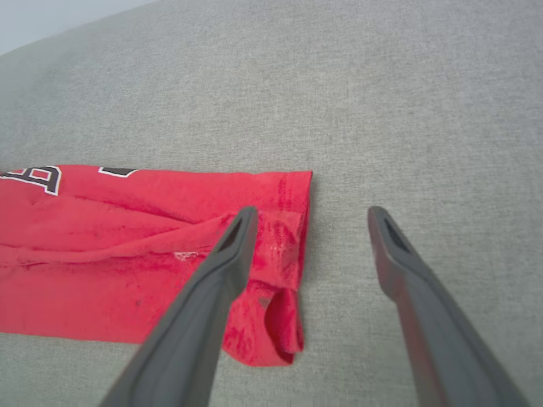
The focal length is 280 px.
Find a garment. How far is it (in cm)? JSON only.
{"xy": [87, 239], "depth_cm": 21.4}
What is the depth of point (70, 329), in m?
0.20
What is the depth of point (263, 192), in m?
0.19
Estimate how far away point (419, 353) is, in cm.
6.6
